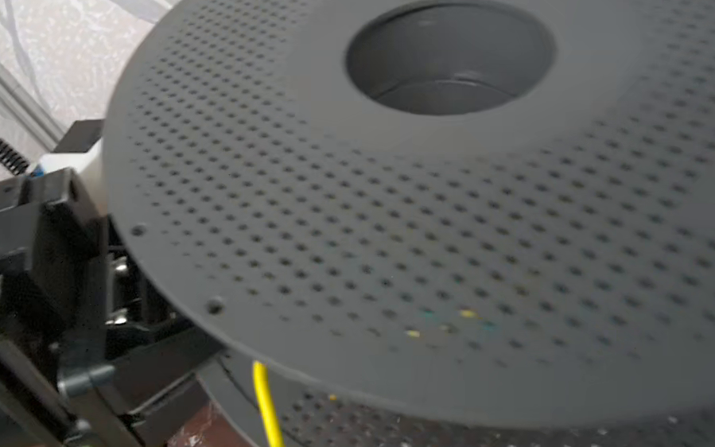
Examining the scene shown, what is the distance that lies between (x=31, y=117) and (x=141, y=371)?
81.5 centimetres

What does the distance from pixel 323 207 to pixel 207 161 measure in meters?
0.035

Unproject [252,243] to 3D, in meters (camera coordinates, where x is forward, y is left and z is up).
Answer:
(0.116, 0.024, -0.004)

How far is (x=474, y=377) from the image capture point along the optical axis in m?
0.097

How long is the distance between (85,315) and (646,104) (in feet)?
0.506

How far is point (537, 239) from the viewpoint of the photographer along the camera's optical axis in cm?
11.3

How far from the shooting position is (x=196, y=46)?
170mm

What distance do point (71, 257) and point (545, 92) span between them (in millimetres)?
144

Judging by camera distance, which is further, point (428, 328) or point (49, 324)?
point (49, 324)

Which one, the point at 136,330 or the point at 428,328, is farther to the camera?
the point at 136,330

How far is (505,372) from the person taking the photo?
0.097 metres

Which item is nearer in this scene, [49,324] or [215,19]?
[49,324]

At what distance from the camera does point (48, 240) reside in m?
0.148

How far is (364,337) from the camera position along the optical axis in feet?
0.331

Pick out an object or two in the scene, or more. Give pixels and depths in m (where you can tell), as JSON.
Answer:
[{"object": "yellow wire", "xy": [273, 437]}, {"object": "spool", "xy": [528, 182], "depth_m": 0.123}]

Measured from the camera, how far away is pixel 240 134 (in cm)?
14.0

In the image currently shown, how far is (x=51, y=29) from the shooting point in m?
0.676

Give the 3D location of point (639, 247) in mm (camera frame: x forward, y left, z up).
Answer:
(111, -49, -4)
